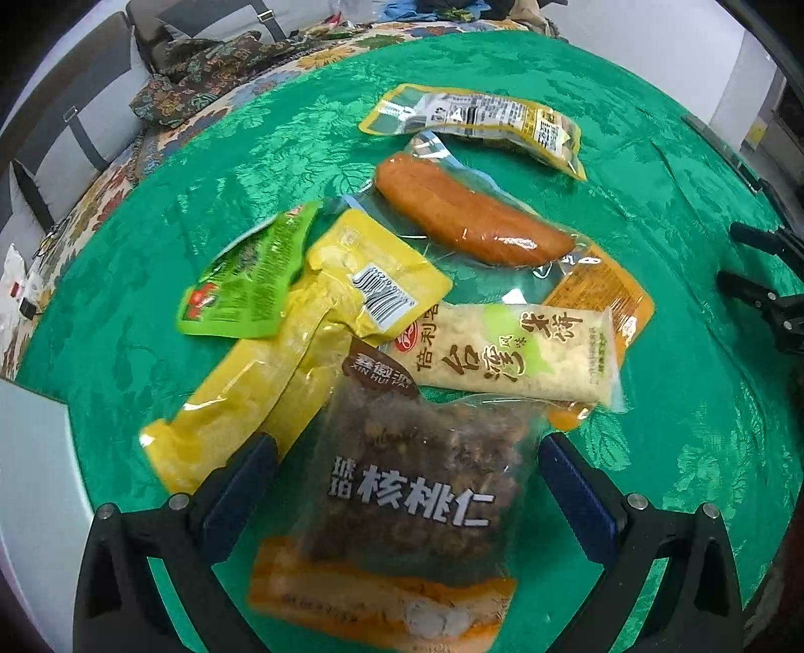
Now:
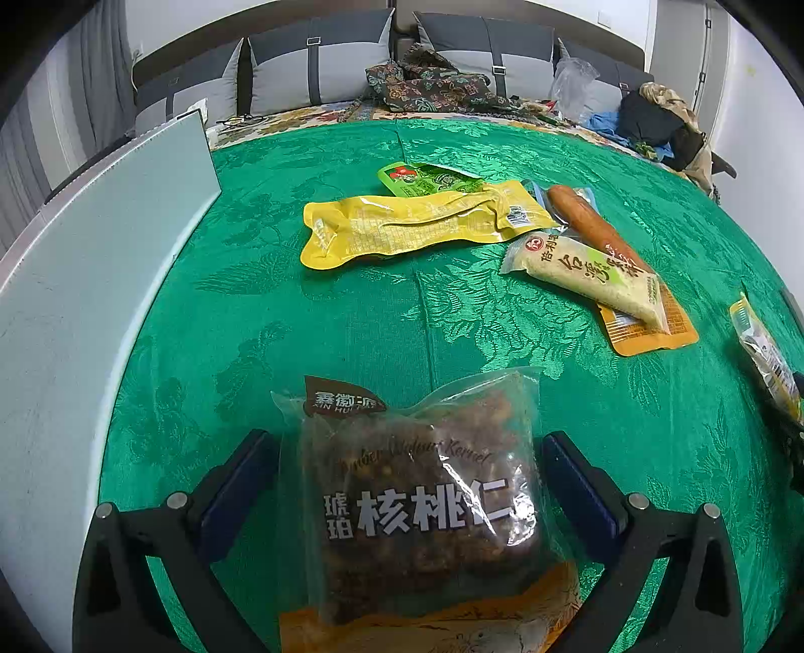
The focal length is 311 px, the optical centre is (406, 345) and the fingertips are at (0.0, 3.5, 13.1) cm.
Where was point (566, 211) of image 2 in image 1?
[415, 216]
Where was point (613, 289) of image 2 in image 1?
[532, 383]
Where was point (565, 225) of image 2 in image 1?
[424, 243]
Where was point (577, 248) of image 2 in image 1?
[468, 315]
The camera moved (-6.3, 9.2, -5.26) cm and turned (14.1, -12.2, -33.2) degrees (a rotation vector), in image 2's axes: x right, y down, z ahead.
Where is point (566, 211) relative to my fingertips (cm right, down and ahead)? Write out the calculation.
In image 1: (415, 216)
Lens distortion: too large to triangulate
Depth: about 19.2 cm
Right of the camera: about 11.8 cm
Down from the camera: about -10.0 cm
From the fingertips = (right, down, depth) - fingertips = (11.8, -10.0, 19.2) - (0.0, 3.5, 13.1) = (11.8, -13.5, 6.1) cm
Between the fingers? no
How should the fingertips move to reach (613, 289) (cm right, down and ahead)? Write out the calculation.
In image 1: (532, 383)
Lens distortion: large, but it has little effect on this depth
Corrected for the turn = (532, 383) rotated by (-14.1, 12.2, 33.2) degrees = (554, 570)
Shift in y = 570 - 289 = 281 px
Pixels from centre = 570 - 345 = 225 px
Depth = (focal length * move down - pixels from centre * move ahead) / shift = (311 * 9.2 - 225 * (-5.26)) / 281 = (2861.2 - (-1183.5)) / 281 = 4044.7 / 281 = 14.4 cm
Right of the camera: about 11.6 cm
Down from the camera: about -3.2 cm
From the fingertips = (right, down, depth) - fingertips = (11.6, -3.2, 14.4) - (0.0, 3.5, 13.1) = (11.6, -6.7, 1.3) cm
Between the fingers? no
